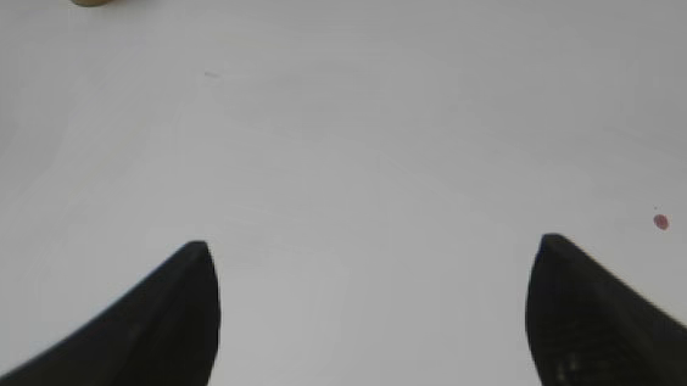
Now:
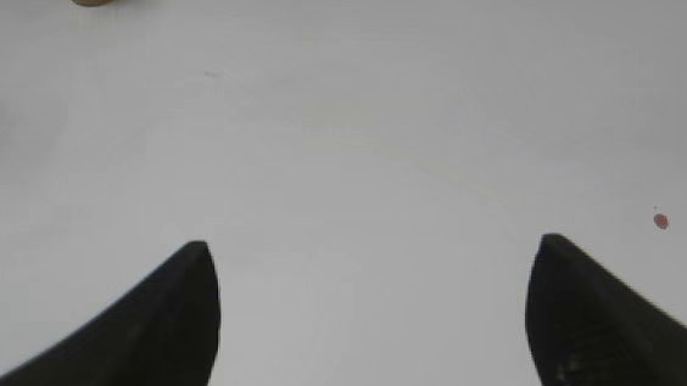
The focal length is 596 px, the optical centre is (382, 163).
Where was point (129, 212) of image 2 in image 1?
[128, 212]
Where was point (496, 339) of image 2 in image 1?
[495, 339]
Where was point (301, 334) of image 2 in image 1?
[300, 334]
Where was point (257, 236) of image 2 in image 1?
[256, 237]
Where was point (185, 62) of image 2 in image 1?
[184, 63]
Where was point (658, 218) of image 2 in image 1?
[658, 219]
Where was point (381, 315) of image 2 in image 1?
[380, 316]
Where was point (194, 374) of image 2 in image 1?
on the gripper
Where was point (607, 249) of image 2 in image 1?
[606, 249]
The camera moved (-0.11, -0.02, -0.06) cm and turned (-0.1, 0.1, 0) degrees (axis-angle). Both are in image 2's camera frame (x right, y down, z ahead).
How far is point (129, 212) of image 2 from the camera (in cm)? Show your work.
Same point in image 1: (128, 212)
Lens distortion: small
Corrected for the turn = (128, 212) rotated by (0.1, -0.1, 0) degrees = (127, 211)
Disparity in x = 127 − 129 = -2 px, too small to triangulate
Estimated depth ≈ 38.5 cm
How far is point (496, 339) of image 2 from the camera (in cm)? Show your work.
Same point in image 1: (495, 339)
Lens distortion: small
Corrected for the turn = (495, 339) rotated by (0.1, -0.1, 0) degrees = (494, 338)
Disparity in x = 494 − 496 = -2 px, too small to triangulate
Estimated depth ≈ 33.2 cm
